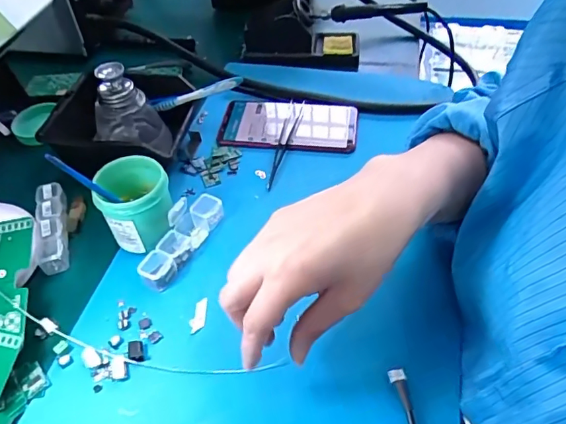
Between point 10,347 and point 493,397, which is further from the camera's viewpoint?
point 10,347

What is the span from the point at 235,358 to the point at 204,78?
0.406 meters

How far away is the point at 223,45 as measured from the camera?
72.3 centimetres

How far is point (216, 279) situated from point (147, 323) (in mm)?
67

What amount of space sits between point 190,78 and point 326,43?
0.630ft

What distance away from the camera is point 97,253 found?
44.4 cm

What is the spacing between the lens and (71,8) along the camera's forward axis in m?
0.621

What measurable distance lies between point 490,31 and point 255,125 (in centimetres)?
78.6

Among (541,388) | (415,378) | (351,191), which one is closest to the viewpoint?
(541,388)

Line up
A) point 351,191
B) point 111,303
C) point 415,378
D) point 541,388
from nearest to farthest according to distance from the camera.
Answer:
point 541,388 → point 351,191 → point 415,378 → point 111,303

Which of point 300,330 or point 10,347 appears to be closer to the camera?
point 300,330

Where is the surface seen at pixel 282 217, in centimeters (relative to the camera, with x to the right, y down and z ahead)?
(-0.1, 0.4, 30.3)

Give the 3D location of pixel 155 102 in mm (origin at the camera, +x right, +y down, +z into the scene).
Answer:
(-142, -122, 534)

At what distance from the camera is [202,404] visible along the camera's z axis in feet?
1.107

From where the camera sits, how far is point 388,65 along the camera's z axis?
0.633m

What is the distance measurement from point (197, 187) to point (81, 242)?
121 millimetres

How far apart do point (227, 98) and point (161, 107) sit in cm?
8.0

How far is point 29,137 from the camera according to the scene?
54.8cm

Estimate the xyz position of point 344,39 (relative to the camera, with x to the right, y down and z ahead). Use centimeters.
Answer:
(8.5, -23.6, 65.3)

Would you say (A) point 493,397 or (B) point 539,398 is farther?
(A) point 493,397

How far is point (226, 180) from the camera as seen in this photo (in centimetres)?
48.8

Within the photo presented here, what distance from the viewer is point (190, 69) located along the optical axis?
64.4 cm

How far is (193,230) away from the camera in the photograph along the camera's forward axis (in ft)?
1.466
